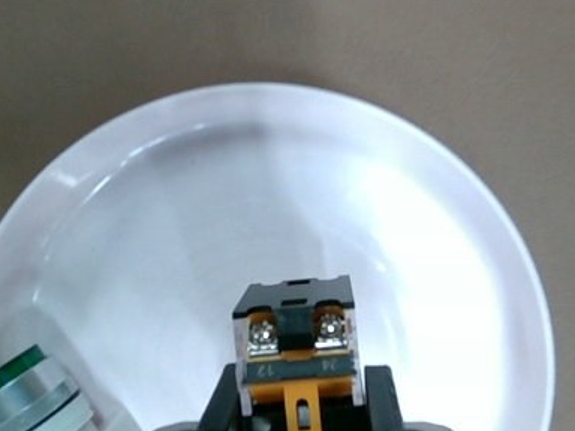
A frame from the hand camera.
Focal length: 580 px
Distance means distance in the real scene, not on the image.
How much is the distance from point (319, 210) to point (470, 2)?
0.087 m
distance camera point (496, 89)
0.190 m
Is the gap between the camera and point (515, 138) smaller than 0.1 m?
no
Would you say point (319, 210) sits under 0.4 m away from the camera?
yes
